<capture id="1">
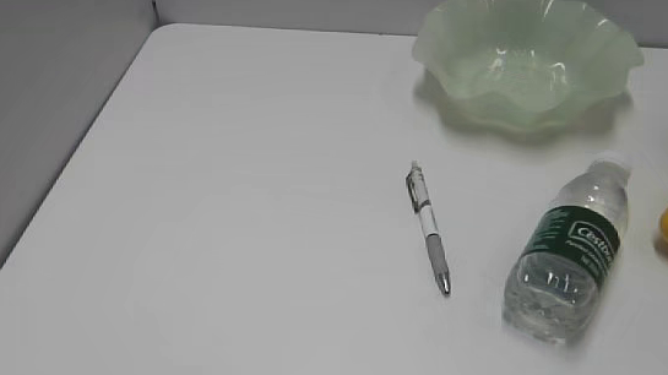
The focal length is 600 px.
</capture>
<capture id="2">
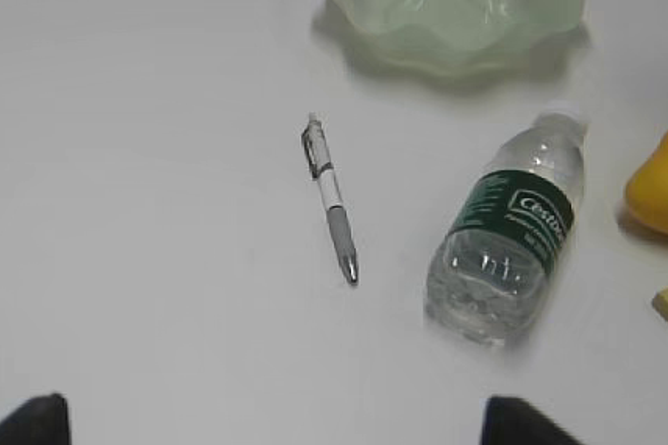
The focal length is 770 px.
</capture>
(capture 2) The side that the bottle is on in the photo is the right.
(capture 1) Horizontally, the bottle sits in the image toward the right.
